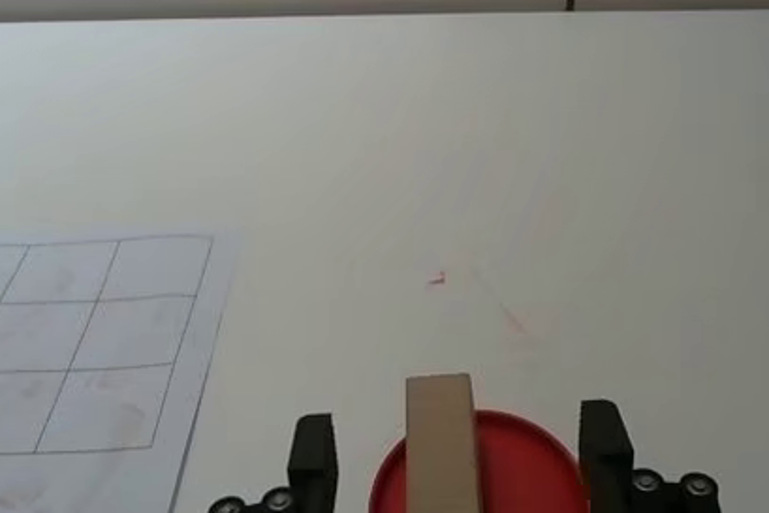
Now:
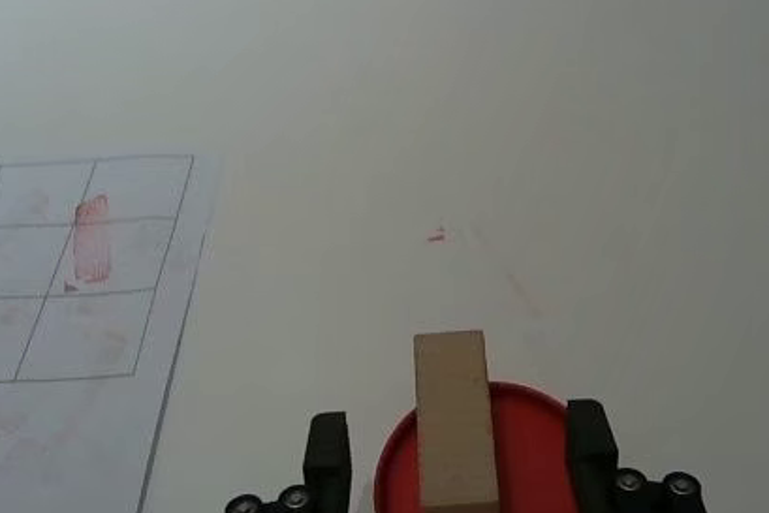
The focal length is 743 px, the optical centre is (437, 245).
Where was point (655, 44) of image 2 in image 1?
[628, 107]
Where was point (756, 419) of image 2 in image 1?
[740, 436]
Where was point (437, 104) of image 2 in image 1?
[431, 163]
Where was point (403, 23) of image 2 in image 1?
[397, 93]
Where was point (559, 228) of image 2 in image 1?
[548, 270]
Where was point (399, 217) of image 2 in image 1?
[400, 264]
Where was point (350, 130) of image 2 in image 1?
[351, 188]
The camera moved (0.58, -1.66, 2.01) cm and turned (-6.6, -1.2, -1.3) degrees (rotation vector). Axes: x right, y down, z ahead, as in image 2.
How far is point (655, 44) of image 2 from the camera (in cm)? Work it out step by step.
In image 1: (628, 107)
Lens distortion: small
With the camera's turn undone = (628, 107) rotated by (6.6, 1.2, 1.3) degrees = (655, 20)
Parallax in y = 20 - 44 = -24 px
Pixels from centre = 20 - 245 = -225 px
Depth = (focal length × move down - pixels from centre × move ahead) / parallax = (743 × (-1.66) - (-225) × 2.01) / (-24) = (-1233.38 - (-452.25)) / (-24) = -781.13 / (-24) = 32.5 cm
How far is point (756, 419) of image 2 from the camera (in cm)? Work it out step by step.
In image 1: (740, 436)
Lens distortion: small
With the camera's turn undone = (740, 436) rotated by (6.6, 1.2, 1.3) degrees = (748, 355)
Parallax in y = 355 - 419 = -64 px
Pixels from centre = 355 - 245 = 110 px
Depth = (focal length × move down - pixels from centre × move ahead) / parallax = (743 × (-1.66) - 110 × 2.01) / (-64) = (-1233.38 - 221.1) / (-64) = -1454.48 / (-64) = 22.7 cm
